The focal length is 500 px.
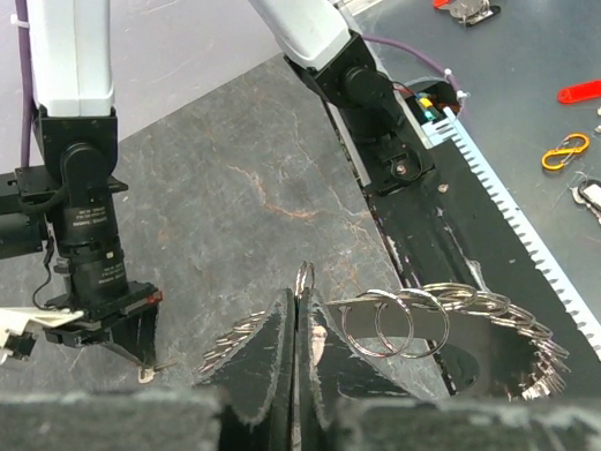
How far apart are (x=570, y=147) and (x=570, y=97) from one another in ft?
0.22

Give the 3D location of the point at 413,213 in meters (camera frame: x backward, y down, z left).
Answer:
(-0.524, -0.012, -0.119)

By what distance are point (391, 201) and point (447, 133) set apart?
0.10 metres

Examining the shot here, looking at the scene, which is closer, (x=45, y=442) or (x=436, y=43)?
(x=45, y=442)

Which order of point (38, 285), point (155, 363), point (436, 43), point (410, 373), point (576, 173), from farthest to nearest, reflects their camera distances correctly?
point (38, 285)
point (436, 43)
point (155, 363)
point (576, 173)
point (410, 373)

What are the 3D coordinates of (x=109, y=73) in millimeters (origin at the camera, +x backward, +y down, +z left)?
(-394, -119, 150)

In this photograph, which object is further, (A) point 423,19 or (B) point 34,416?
(A) point 423,19

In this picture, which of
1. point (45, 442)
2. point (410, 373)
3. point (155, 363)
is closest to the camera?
point (45, 442)

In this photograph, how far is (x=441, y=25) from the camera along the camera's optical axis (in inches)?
26.60

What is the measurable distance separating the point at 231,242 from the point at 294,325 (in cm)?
50.3

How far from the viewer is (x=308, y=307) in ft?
0.42

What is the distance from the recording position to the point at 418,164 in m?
0.55

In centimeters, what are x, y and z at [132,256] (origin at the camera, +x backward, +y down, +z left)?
(-67.2, 4.2, 22.7)

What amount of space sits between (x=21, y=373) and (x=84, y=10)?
1.587 ft

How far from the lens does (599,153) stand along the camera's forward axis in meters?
0.47

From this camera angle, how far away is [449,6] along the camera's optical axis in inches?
26.79

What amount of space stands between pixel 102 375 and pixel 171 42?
1.672ft

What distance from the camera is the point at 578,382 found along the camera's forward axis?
0.37 meters

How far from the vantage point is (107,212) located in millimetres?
445

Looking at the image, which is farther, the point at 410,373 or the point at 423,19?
the point at 423,19

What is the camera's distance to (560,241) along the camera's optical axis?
44.4 centimetres

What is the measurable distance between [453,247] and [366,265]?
8.9cm

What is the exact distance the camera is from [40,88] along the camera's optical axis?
0.38 meters
